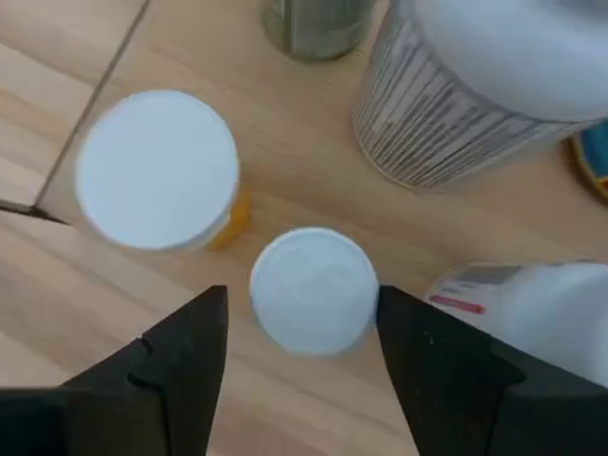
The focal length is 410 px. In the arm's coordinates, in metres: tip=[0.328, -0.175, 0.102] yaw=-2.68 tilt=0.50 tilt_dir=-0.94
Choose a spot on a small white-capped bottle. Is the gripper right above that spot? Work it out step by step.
Small white-capped bottle: pixel (312, 290)
Where the gripper would land: (308, 301)
Gap right in the image ~ 0.000 m
Gap up in the image ~ 0.003 m
Image right, in the arm's axes = (cos(yaw), sin(yaw)) = (cos(-2.68), sin(-2.68)) = (-0.895, -0.445)
Image up, in the arm's axes = (-sin(yaw), cos(yaw)) = (0.445, -0.895)
Move = gap right * image right + gap up * image up = 0.000 * (-0.895, -0.445) + 0.003 * (0.445, -0.895) = (0.001, -0.003) m
Goal = tip + move = (0.328, -0.175) + (0.001, -0.003) = (0.329, -0.178) m
Distance to move = sqrt(0.001**2 + (-0.003)**2) = 0.003 m
Lined up (within 0.02 m)? 0.003 < 0.02, so yes
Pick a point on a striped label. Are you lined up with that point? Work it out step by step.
Striped label: pixel (423, 112)
Where the gripper would land: (308, 301)
Gap right in the image ~ 0.031 m
Gap up in the image ~ 0.051 m
Image right, in the arm's axes = (cos(yaw), sin(yaw)) = (cos(-2.68), sin(-2.68)) = (-0.895, -0.445)
Image up, in the arm's axes = (-sin(yaw), cos(yaw)) = (0.445, -0.895)
Move = gap right * image right + gap up * image up = 0.031 * (-0.895, -0.445) + 0.051 * (0.445, -0.895) = (-0.005, -0.059) m
Goal = tip + move = (0.328, -0.175) + (-0.005, -0.059) = (0.323, -0.234) m
Distance to move = sqrt((-0.005)**2 + (-0.059)**2) = 0.059 m
Lined up (within 0.02 m)? 0.059 >= 0.02, so no
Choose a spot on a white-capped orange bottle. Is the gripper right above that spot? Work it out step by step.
White-capped orange bottle: pixel (157, 170)
Where the gripper would land: (308, 301)
Gap right in the image ~ -0.040 m
Gap up in the image ~ 0.034 m
Image right, in the arm's axes = (cos(yaw), sin(yaw)) = (cos(-2.68), sin(-2.68)) = (-0.895, -0.445)
Image up, in the arm's axes = (-sin(yaw), cos(yaw)) = (0.445, -0.895)
Move = gap right * image right + gap up * image up = -0.040 * (-0.895, -0.445) + 0.034 * (0.445, -0.895) = (0.051, -0.013) m
Goal = tip + move = (0.328, -0.175) + (0.051, -0.013) = (0.379, -0.188) m
Distance to move = sqrt(0.051**2 + (-0.013)**2) = 0.053 m
Lined up (within 0.02 m)? 0.053 >= 0.02, so no
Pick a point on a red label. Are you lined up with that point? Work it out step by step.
Red label: pixel (459, 304)
Where the gripper would land: (308, 301)
Gap right in the image ~ 0.047 m
Gap up in the image ~ -0.001 m
Image right, in the arm's axes = (cos(yaw), sin(yaw)) = (cos(-2.68), sin(-2.68)) = (-0.895, -0.445)
Image up, in the arm's axes = (-sin(yaw), cos(yaw)) = (0.445, -0.895)
Move = gap right * image right + gap up * image up = 0.047 * (-0.895, -0.445) + (-0.001) * (0.445, -0.895) = (-0.043, -0.020) m
Goal = tip + move = (0.328, -0.175) + (-0.043, -0.020) = (0.285, -0.195) m
Distance to move = sqrt((-0.043)**2 + (-0.020)**2) = 0.047 m
Lined up (within 0.02 m)? 0.047 >= 0.02, so no
